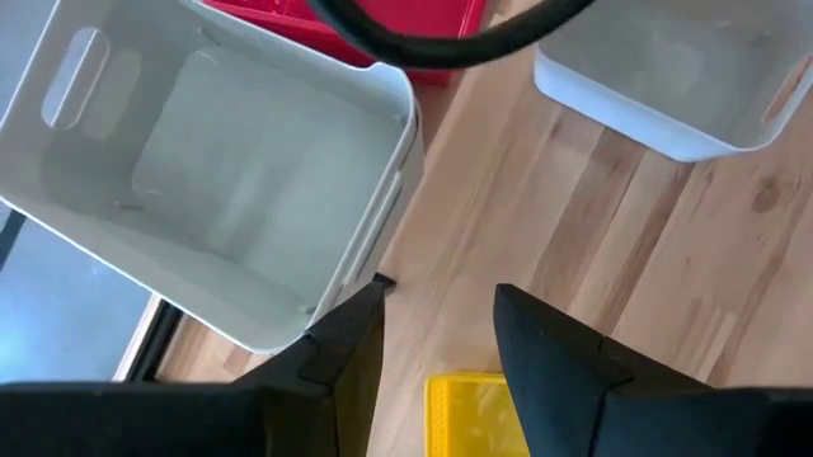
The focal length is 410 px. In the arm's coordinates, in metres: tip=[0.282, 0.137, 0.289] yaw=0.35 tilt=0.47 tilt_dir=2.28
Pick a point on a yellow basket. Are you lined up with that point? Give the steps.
Yellow basket: at (473, 423)
Spot straight below the gripper: (477, 279)
Error right in the picture: about -0.007 m
Error up in the picture: about -0.139 m
Picture right, in the arm's axes = (cos(yaw), sin(yaw)) = (cos(0.35), sin(0.35)) = (0.939, 0.343)
Picture up, in the arm's axes = (-sin(yaw), cos(yaw)) = (-0.343, 0.939)
Move = error right * picture right + error up * picture up = -0.007 * (0.939, 0.343) + (-0.139) * (-0.343, 0.939) = (0.041, -0.133) m
New position = tip + move = (0.282, 0.137) + (0.041, -0.133) = (0.323, 0.004) m
Distance to move = sqrt(0.041^2 + (-0.133)^2) = 0.139 m
Lined up (within 0.02 m)? 0.139 >= 0.02, so no
